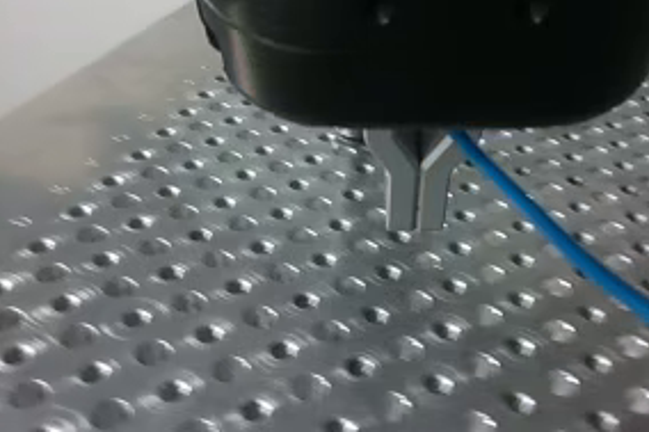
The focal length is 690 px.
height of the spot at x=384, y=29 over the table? It's 10.4 cm up.
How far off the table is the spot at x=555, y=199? It's 0.0 cm up.
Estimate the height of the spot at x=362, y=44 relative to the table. It's 10.2 cm up.
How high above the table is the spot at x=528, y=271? It's 0.0 cm up.
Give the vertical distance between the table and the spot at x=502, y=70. Its height is 9.9 cm.
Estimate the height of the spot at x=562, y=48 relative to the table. Its height is 10.3 cm.
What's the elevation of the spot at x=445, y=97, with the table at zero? Its height is 9.5 cm.
